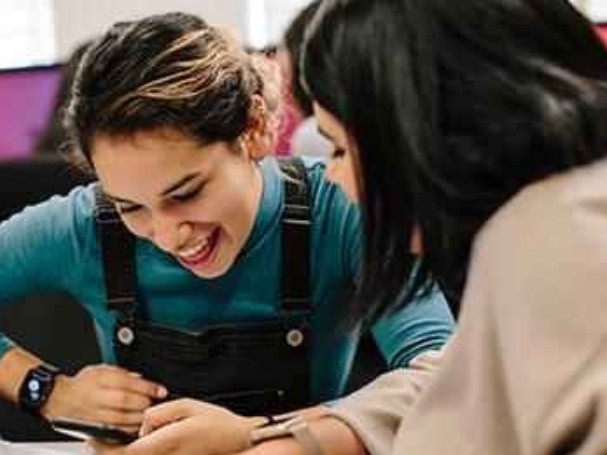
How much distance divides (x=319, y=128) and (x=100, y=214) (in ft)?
1.84

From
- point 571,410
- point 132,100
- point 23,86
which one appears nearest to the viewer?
point 571,410

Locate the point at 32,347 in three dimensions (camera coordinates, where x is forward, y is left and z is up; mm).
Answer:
(1691, 405, -180)

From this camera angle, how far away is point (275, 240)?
1399mm

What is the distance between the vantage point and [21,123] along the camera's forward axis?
3.26 meters

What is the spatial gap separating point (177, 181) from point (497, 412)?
1.95 ft

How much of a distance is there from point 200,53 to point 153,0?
7.81ft

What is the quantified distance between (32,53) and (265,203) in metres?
2.60

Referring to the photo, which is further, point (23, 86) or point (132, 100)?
point (23, 86)

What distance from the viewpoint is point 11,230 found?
4.70 ft

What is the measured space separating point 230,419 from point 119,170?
299 millimetres

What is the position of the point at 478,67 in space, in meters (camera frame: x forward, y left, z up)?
(0.73, -0.11, 0.10)

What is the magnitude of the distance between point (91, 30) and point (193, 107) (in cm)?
252

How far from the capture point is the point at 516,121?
712 mm

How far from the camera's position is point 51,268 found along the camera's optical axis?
1.43 meters

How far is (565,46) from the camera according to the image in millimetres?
774

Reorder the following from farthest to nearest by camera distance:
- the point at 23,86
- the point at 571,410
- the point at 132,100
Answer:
1. the point at 23,86
2. the point at 132,100
3. the point at 571,410

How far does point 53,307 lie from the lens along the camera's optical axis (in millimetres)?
1681

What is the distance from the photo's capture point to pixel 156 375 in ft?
4.53

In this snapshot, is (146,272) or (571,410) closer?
(571,410)

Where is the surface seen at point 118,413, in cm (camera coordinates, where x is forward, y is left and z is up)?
(125, 20, -20)

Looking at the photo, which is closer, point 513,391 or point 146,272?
point 513,391

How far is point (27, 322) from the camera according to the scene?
1.69m
